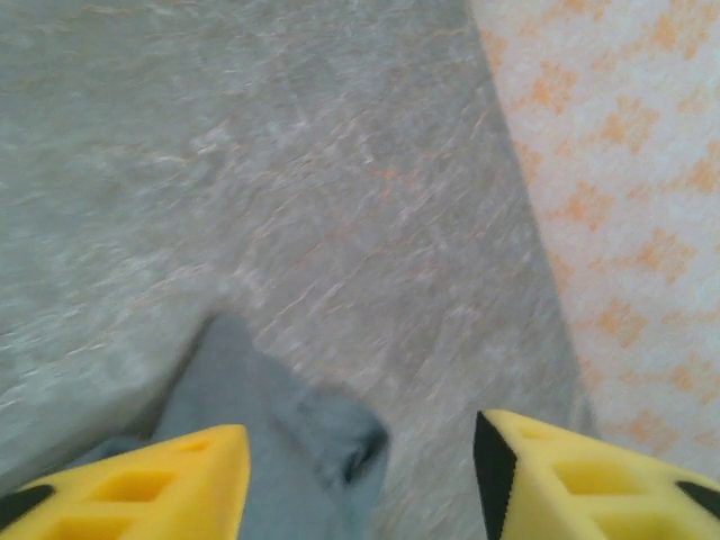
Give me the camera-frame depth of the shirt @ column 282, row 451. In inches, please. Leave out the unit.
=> 10.7
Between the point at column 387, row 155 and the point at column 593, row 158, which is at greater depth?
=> point at column 593, row 158
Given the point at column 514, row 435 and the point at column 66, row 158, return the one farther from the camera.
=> point at column 66, row 158
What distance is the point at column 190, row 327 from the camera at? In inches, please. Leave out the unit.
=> 9.7
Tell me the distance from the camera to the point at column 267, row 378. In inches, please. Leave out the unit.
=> 10.7
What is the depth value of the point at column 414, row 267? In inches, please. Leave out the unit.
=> 14.4
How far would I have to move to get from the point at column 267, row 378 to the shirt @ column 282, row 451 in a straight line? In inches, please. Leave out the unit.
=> 1.8
